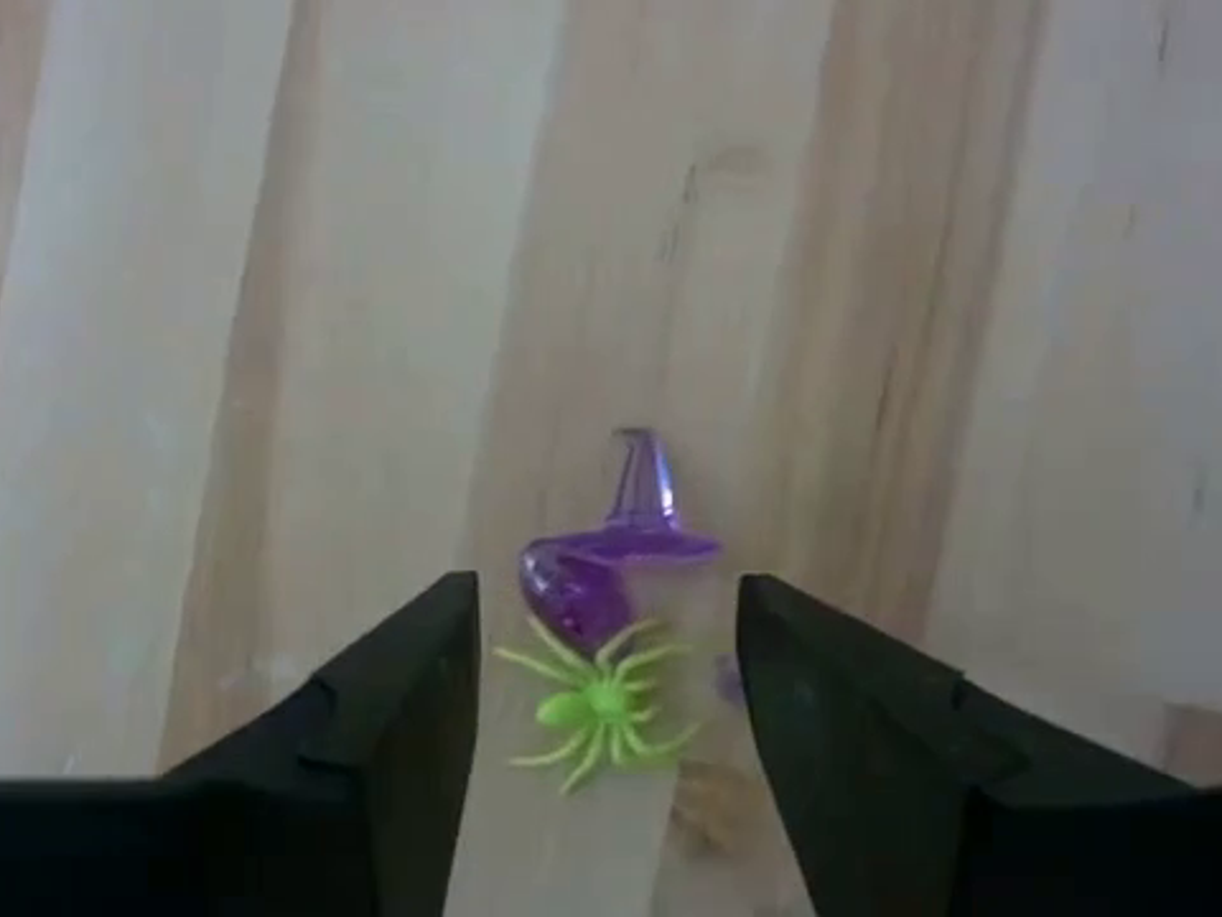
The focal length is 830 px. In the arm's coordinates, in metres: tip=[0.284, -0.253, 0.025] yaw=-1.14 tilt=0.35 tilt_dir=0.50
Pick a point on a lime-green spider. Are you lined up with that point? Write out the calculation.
Lime-green spider: at (599, 709)
Where the gripper would land: (603, 580)
Gap right in the picture ≈ 0.000 m
Gap up in the picture ≈ -0.022 m
Picture right, in the arm's axes = (cos(yaw), sin(yaw)) = (cos(-1.14), sin(-1.14)) = (0.418, -0.909)
Picture up, in the arm's axes = (-sin(yaw), cos(yaw)) = (0.909, 0.418)
Move = gap right * picture right + gap up * picture up = 0.000 * (0.418, -0.909) + (-0.022) * (0.909, 0.418) = (-0.020, -0.009) m
New position = tip + move = (0.284, -0.253) + (-0.020, -0.009) = (0.264, -0.262) m
Length of the move = sqrt((-0.020)^2 + (-0.009)^2) = 0.022 m
Lined up (within 0.02 m)? 0.022 >= 0.02, so no
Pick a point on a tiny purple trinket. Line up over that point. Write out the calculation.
Tiny purple trinket: at (571, 564)
Where the gripper would land: (603, 580)
Gap right in the picture ≈ -0.005 m
Gap up in the picture ≈ 0.003 m
Picture right, in the arm's axes = (cos(yaw), sin(yaw)) = (cos(-1.14), sin(-1.14)) = (0.418, -0.909)
Picture up, in the arm's axes = (-sin(yaw), cos(yaw)) = (0.909, 0.418)
Move = gap right * picture right + gap up * picture up = -0.005 * (0.418, -0.909) + 0.003 * (0.909, 0.418) = (0.001, 0.006) m
New position = tip + move = (0.284, -0.253) + (0.001, 0.006) = (0.285, -0.247) m
Length of the move = sqrt(0.001^2 + 0.006^2) = 0.006 m
Lined up before the move (within 0.02 m)? 0.006 < 0.02, so yes
